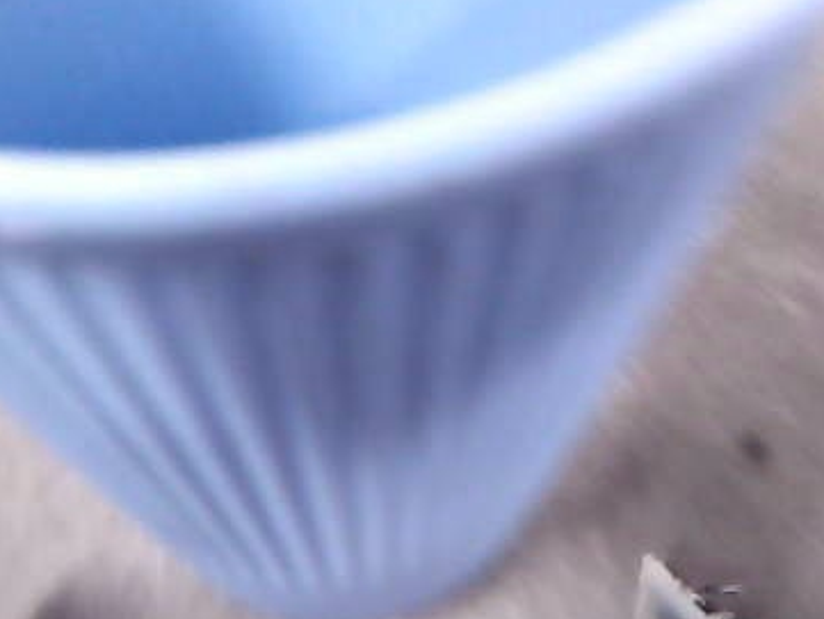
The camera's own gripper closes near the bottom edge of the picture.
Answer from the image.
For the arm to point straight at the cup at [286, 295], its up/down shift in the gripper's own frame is 0.060 metres up.
